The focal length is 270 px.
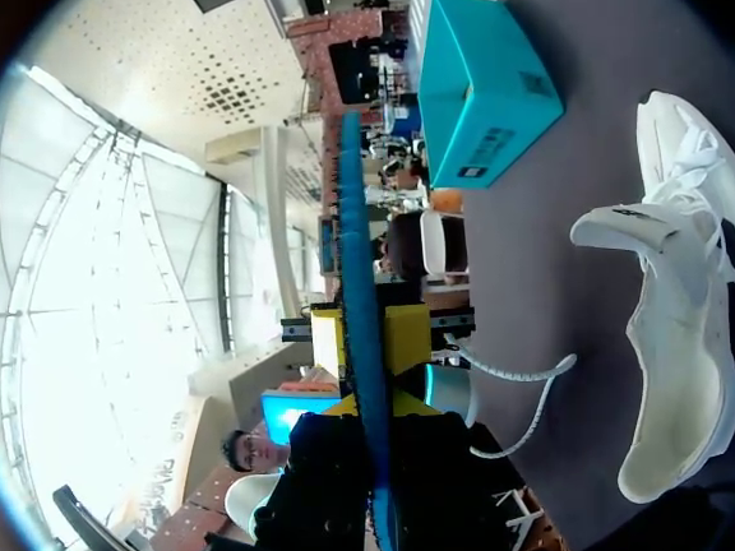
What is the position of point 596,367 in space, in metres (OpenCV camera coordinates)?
(0.288, 0.113, 0.231)

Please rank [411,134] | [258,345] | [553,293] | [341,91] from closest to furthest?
[553,293] < [411,134] < [341,91] < [258,345]

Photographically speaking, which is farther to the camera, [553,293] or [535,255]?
[535,255]

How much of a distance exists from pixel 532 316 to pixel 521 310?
47 mm

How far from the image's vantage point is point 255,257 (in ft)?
24.585

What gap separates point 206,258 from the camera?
23.755 ft

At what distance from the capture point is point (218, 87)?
5.347 meters

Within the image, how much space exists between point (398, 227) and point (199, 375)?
7.226 meters

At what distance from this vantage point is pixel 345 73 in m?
5.346

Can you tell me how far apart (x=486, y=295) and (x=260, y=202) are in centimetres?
741.0

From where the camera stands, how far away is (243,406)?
628.7cm

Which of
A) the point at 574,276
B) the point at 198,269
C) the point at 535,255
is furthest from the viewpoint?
the point at 198,269

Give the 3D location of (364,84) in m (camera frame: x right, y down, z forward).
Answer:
(-0.147, -4.838, 5.563)

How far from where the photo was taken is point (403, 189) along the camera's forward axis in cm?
499.9

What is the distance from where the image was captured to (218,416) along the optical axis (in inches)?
218.69

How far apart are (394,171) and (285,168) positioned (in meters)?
3.420

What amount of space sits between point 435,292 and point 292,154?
6.310 metres

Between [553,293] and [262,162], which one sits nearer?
[553,293]

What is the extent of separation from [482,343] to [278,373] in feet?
25.074

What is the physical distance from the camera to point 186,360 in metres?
6.067

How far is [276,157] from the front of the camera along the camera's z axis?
6.582 m

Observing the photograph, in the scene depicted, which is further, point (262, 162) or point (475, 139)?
point (262, 162)

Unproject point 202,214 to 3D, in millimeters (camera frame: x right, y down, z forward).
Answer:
(-5162, -1939, 7109)
